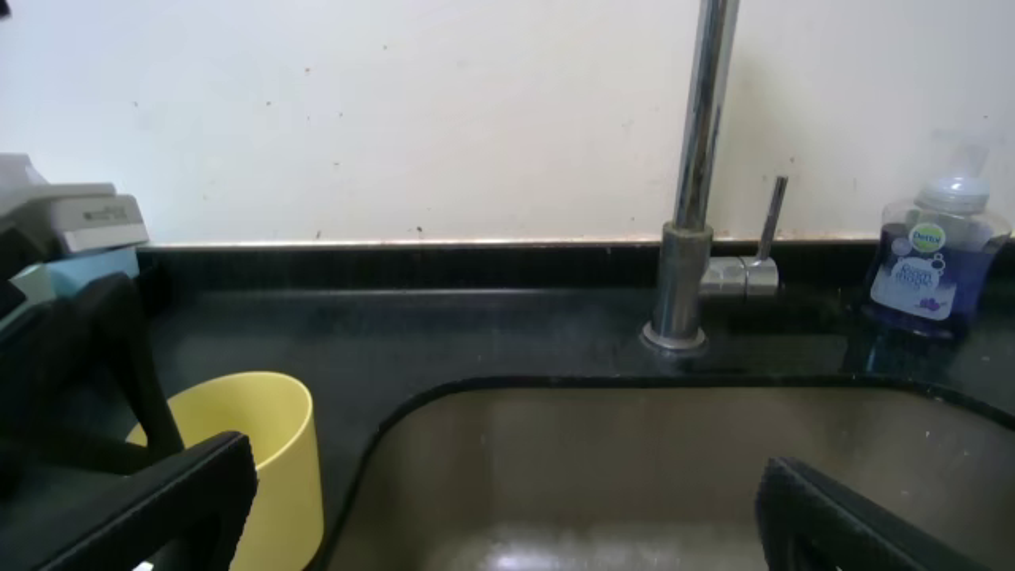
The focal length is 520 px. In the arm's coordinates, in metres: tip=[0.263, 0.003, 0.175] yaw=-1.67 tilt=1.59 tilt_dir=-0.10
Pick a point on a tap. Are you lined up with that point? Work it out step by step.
Tap: at (700, 175)
Going straight down, the gripper lands: below the picture
Gap right in the picture ≈ 0.137 m
Gap up in the picture ≈ 0.313 m
Picture right, in the arm's axes = (cos(yaw), sin(yaw)) = (cos(-1.67), sin(-1.67)) = (-0.099, -0.995)
Picture up, in the arm's axes = (-sin(yaw), cos(yaw)) = (0.995, -0.099)
Move = gap right × picture right + gap up × picture up = 0.137 × (-0.099, -0.995) + 0.313 × (0.995, -0.099) = (0.298, -0.167) m
Target = tip + move = (0.263, 0.003) + (0.298, -0.167) = (0.561, -0.164) m
Distance to move = √(0.298² + (-0.167)²) = 0.342 m
Lined up (within 0.02 m)? 0.342 ≥ 0.02, so no
